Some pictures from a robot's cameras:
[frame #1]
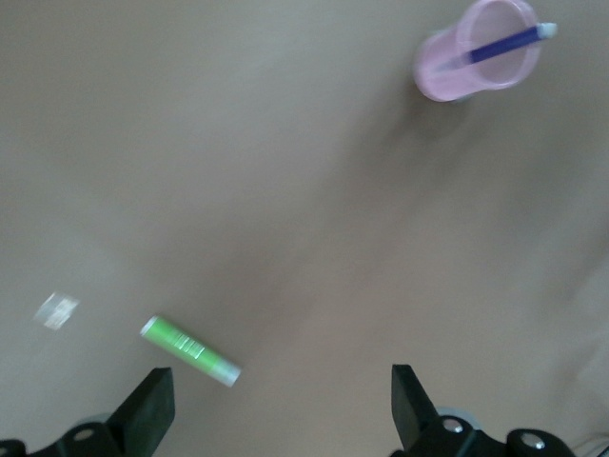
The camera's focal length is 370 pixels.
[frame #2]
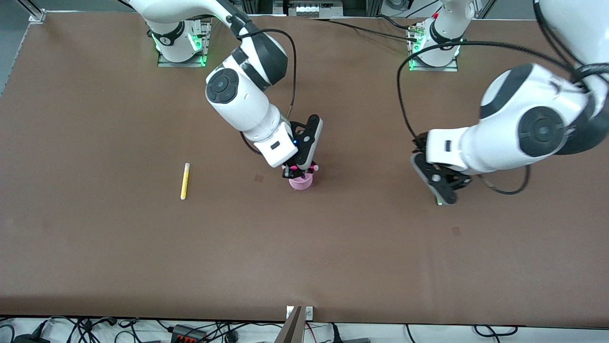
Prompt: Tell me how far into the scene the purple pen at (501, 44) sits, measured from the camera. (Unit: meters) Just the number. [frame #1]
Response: 0.379

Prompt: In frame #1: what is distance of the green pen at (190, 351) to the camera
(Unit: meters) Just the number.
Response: 0.457

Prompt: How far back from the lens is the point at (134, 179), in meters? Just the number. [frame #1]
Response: 0.417

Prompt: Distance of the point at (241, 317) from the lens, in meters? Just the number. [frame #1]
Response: 0.471

